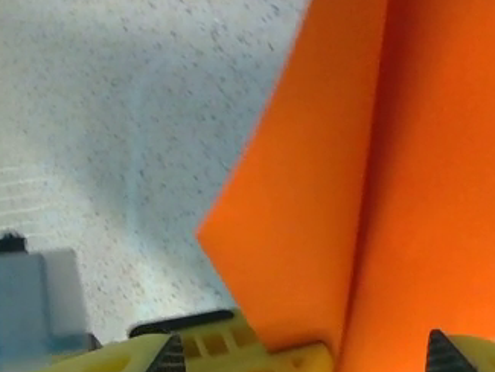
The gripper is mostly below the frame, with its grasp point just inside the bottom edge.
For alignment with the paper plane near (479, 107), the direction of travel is right.
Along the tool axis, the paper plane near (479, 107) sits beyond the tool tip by 3.7 inches.
